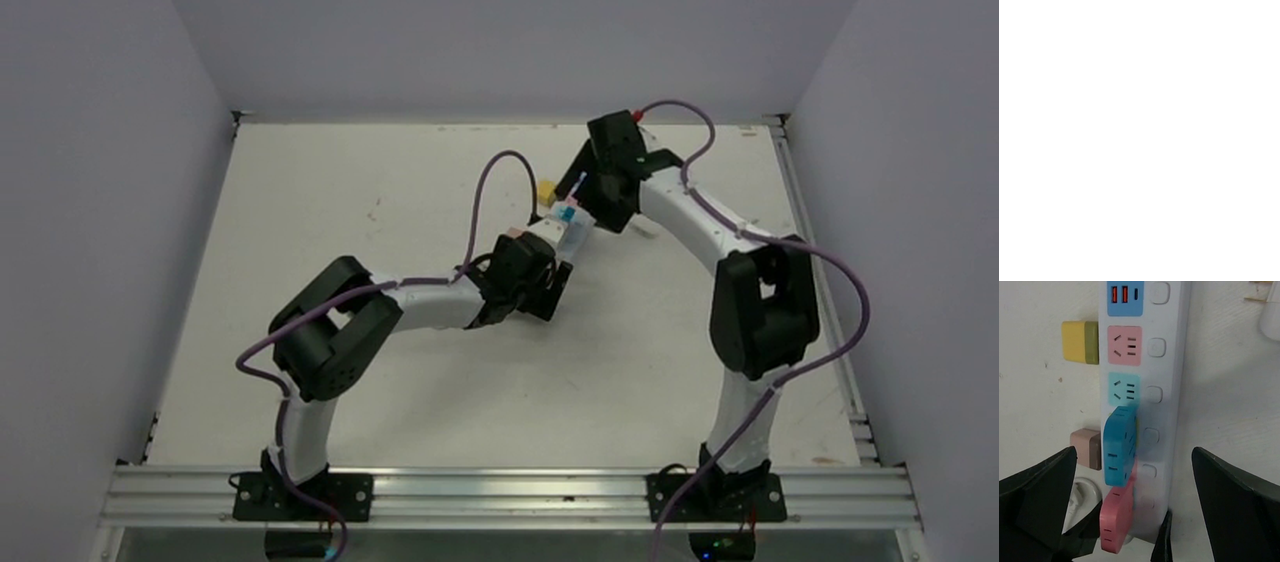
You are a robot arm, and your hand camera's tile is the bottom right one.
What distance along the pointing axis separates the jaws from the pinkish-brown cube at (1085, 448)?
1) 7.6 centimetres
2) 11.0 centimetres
1) 7.6 centimetres
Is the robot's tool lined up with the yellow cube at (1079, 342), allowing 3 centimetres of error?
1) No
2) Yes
1) No
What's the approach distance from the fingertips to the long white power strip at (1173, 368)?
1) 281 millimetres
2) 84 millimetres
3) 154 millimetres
2) 84 millimetres
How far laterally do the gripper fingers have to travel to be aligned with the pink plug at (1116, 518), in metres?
0.016 metres to the left.
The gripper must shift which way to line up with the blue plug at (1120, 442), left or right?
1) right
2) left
2) left
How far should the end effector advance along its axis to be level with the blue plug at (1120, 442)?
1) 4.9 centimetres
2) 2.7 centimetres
2) 2.7 centimetres
